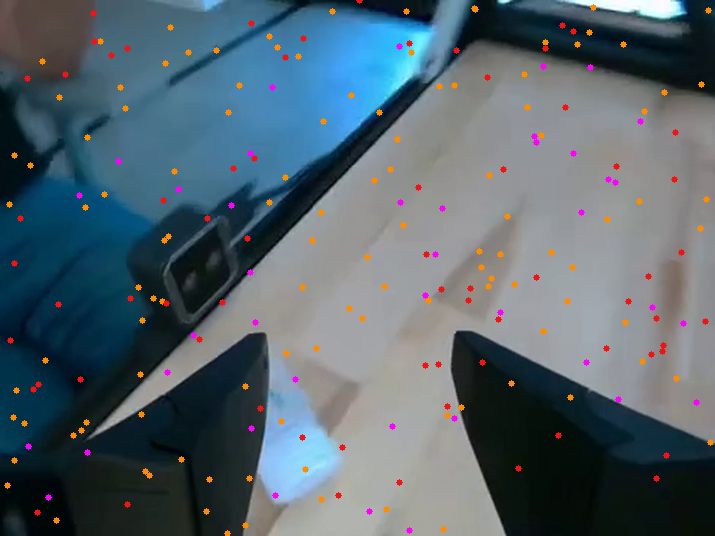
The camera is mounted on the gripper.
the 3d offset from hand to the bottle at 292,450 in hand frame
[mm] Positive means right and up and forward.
-23, -81, +60
